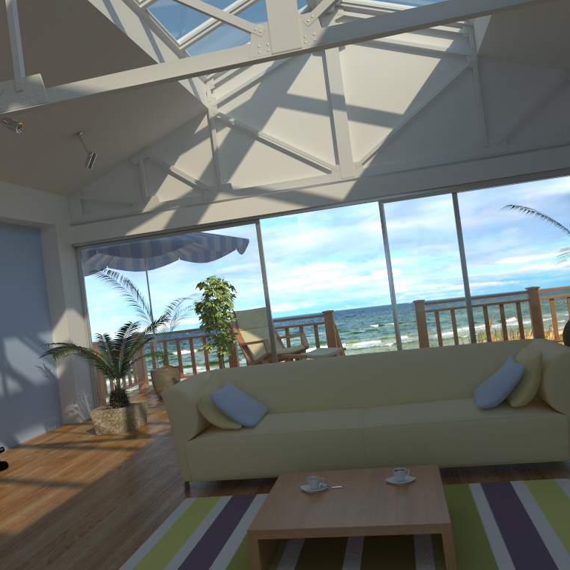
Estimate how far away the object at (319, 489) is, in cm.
311.8
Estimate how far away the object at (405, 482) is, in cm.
307.5
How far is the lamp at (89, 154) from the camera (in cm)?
623.4
